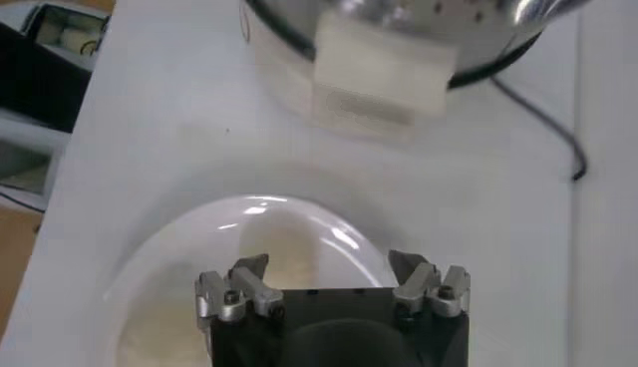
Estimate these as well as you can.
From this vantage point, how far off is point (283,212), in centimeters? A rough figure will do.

Estimated at 34 centimeters.

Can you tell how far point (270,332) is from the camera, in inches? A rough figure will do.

The camera is 5 inches from point (270,332).

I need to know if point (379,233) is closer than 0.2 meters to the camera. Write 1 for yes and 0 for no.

0

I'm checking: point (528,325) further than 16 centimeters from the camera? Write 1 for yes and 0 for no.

1

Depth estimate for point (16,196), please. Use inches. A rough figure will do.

About 32 inches.

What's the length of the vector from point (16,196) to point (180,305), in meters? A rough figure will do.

Estimated: 0.79 meters.

